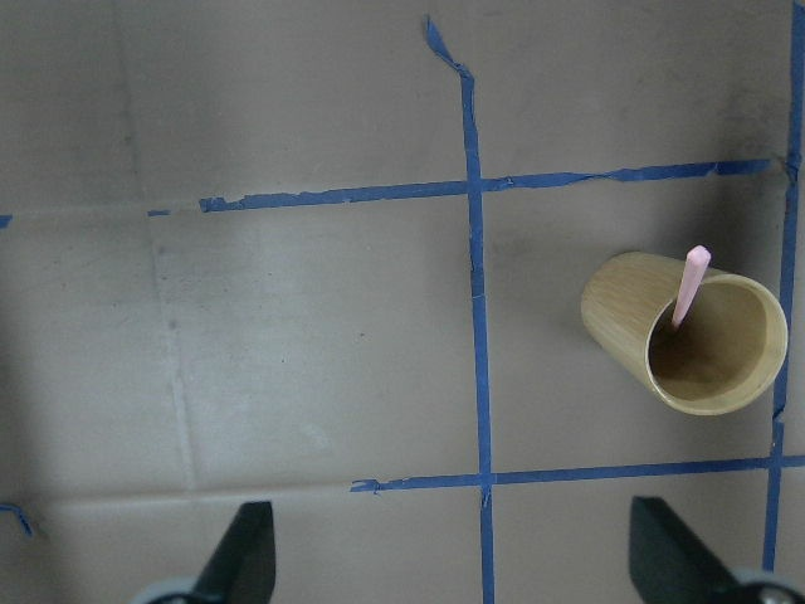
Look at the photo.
Relative to where the hand is now, is the tan wooden cup at (711, 368) left or right?
=> Right
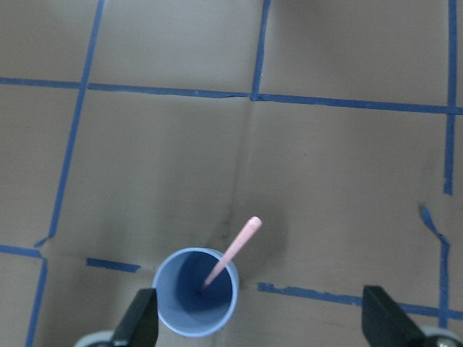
Relative to where the hand is now, is the cup at (195, 314) left or right?
=> Left
